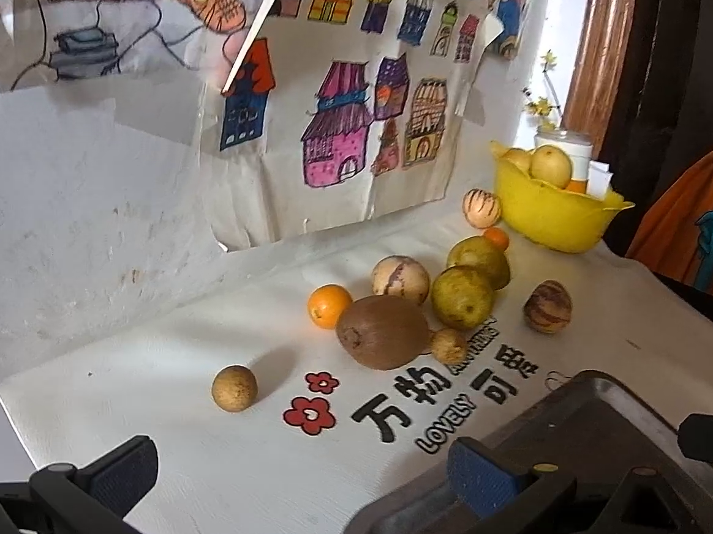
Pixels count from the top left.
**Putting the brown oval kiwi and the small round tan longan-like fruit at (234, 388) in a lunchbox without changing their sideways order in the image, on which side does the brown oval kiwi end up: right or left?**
right

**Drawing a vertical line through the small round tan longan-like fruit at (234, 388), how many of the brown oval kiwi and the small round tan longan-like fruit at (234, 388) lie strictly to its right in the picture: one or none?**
one

